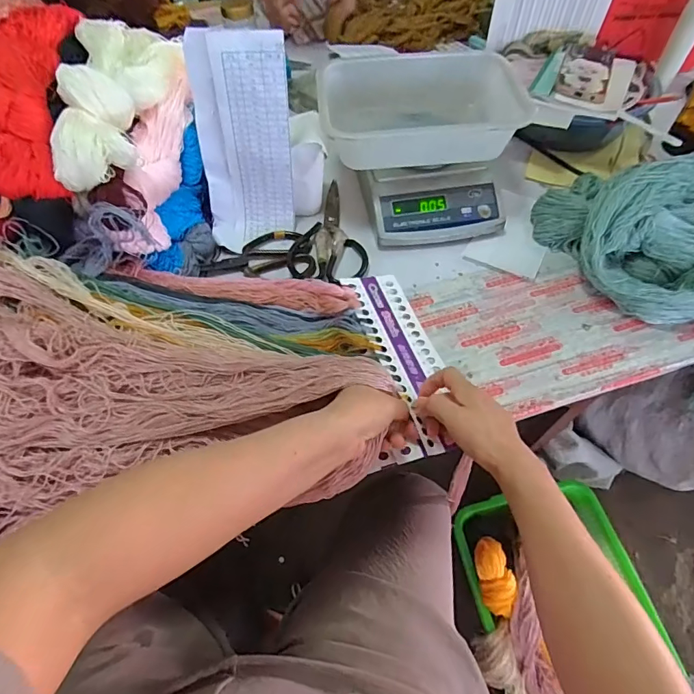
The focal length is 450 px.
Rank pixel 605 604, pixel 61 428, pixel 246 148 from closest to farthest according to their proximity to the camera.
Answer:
pixel 605 604, pixel 61 428, pixel 246 148

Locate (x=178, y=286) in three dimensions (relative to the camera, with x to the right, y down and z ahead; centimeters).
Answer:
(-21.4, -7.7, 57.0)

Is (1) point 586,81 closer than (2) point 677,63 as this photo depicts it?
Yes

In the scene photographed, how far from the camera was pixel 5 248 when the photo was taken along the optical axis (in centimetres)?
52.1

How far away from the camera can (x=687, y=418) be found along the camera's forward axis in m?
0.823

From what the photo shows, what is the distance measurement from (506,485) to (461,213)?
0.401 metres

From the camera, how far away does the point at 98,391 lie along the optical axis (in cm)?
47.2

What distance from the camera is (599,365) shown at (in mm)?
531

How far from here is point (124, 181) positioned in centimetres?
53.1

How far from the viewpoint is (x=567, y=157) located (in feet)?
2.325

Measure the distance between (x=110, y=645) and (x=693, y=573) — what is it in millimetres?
1131

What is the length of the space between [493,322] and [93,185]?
1.632ft

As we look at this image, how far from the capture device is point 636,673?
0.304 meters

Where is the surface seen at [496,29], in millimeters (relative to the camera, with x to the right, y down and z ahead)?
(257, -546, 769)

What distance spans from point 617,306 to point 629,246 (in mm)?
78

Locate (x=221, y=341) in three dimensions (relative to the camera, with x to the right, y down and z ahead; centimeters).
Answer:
(-14.6, -0.6, 52.1)

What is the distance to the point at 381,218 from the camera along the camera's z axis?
0.626m

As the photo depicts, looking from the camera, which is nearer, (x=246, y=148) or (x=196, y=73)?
(x=196, y=73)

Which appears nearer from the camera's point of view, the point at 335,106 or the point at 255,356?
the point at 255,356

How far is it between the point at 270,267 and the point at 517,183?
1.378ft

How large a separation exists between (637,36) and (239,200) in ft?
2.360

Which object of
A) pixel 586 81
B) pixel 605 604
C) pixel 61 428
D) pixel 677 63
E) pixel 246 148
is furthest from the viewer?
pixel 677 63

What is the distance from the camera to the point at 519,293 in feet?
1.952
